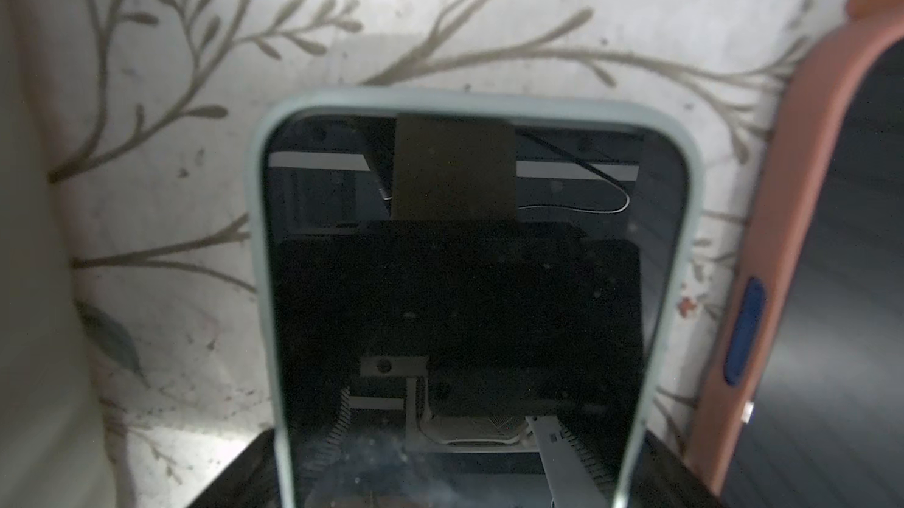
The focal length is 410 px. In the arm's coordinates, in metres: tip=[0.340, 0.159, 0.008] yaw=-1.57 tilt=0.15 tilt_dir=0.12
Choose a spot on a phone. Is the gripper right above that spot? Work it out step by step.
Phone: at (889, 469)
Where the gripper would land: (462, 444)
Error right in the picture ≈ 0.089 m
Error up in the picture ≈ 0.005 m (measured parallel to the ground, though from here the point appears below the landing spot)
Picture right, in the arm's axes = (cos(yaw), sin(yaw)) = (cos(-1.57), sin(-1.57)) = (0.001, -1.000)
Picture up, in the arm's axes = (-sin(yaw), cos(yaw)) = (1.000, 0.001)
Move = error right · picture right + error up · picture up = 0.089 · (0.001, -1.000) + 0.005 · (1.000, 0.001) = (0.005, -0.089) m
Goal = tip + move = (0.340, 0.159) + (0.005, -0.089) = (0.345, 0.070) m
Distance to move = √(0.005² + (-0.089)²) = 0.089 m
Lined up (within 0.02 m)? 0.089 ≥ 0.02, so no
